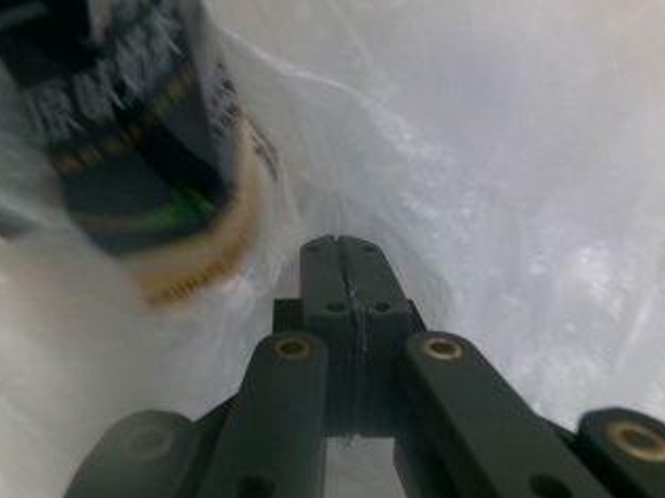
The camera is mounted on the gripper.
1. What's the depth of the spot at (636, 199) in this frame? Measure in cm.
17
2. What's the 3D distance the spot at (469, 117) to the spot at (602, 226)? Measure in cm.
6
3. What is the distance between the camera and the spot at (440, 416)? Measure in cm.
6
4. The spot at (602, 226) is it farther from camera than the spot at (28, 330)?
Yes.
5. Give the depth of the spot at (469, 117) relative to the camera. Measure in cm.
16
6. Compute the norm of the vector from the spot at (421, 150) to the spot at (497, 461). Measure in cm.
11
7. Determine the distance from the spot at (28, 330) to the spot at (440, 416). Measure in cm.
10
8. Is the spot at (421, 150) more in the foreground than the spot at (497, 461)?
No.
